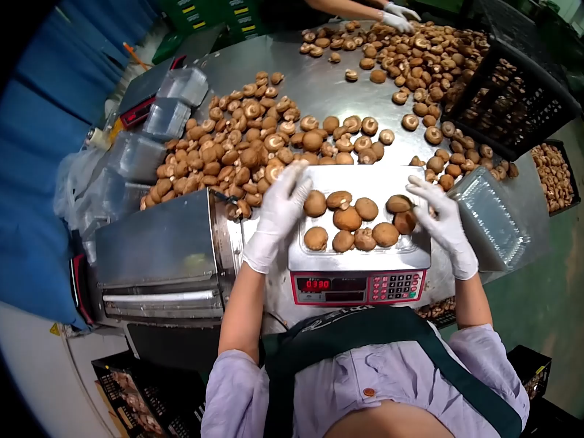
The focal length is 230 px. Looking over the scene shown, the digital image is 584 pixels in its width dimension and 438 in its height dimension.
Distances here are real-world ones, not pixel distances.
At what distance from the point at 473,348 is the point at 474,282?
0.128m

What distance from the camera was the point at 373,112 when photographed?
0.558 meters

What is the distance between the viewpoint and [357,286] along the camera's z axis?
17.90 inches

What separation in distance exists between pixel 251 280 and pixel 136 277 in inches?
14.30

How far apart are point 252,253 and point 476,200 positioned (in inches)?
18.94

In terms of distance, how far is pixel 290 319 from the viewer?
0.525 meters

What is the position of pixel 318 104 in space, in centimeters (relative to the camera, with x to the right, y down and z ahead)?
(7.1, -35.0, 62.2)

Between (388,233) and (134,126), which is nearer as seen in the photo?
(388,233)

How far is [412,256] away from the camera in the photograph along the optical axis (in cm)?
39.7

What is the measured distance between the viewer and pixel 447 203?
0.292 metres

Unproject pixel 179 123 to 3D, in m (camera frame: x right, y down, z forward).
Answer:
(-0.385, -0.317, 0.634)

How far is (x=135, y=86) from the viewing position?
2.301ft

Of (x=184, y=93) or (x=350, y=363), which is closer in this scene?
(x=350, y=363)

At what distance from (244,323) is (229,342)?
0.049 meters

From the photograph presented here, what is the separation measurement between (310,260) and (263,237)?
0.462 ft

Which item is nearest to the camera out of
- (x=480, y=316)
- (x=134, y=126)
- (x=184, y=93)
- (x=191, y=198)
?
(x=480, y=316)

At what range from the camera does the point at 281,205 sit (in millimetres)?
339

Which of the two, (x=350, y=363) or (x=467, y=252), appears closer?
(x=350, y=363)

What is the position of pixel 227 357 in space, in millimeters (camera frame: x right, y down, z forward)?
(-108, 216, 296)

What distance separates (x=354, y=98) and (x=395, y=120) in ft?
0.482

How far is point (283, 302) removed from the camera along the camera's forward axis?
536mm

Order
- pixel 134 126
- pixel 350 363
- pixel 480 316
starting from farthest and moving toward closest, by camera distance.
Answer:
pixel 134 126, pixel 480 316, pixel 350 363

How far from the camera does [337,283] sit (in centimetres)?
46.3
